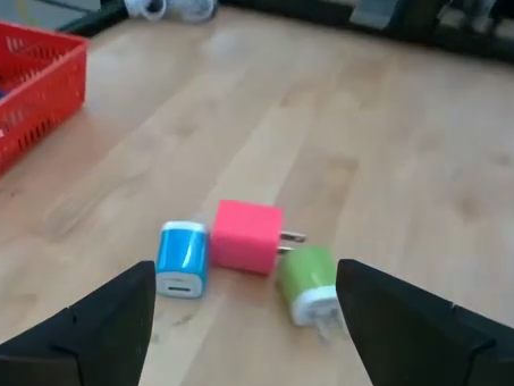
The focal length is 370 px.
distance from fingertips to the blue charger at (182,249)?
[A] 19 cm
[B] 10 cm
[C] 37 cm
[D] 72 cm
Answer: [B]
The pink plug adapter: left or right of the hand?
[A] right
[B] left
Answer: [A]
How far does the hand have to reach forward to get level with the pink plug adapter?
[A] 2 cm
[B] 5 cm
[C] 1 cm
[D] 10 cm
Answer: [D]
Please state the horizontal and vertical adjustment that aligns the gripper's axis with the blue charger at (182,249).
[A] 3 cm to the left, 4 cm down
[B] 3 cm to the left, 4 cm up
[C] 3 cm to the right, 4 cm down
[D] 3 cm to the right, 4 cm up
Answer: [A]
